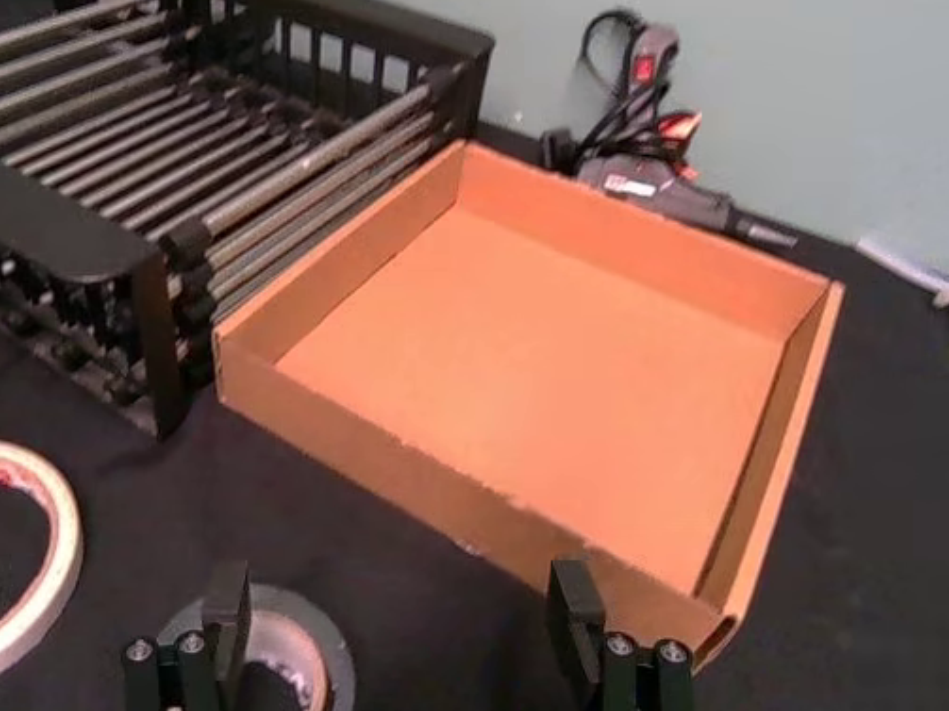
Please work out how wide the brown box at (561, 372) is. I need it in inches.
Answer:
Roughly 7.9 in.
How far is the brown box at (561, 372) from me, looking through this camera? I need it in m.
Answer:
0.336 m from the camera.
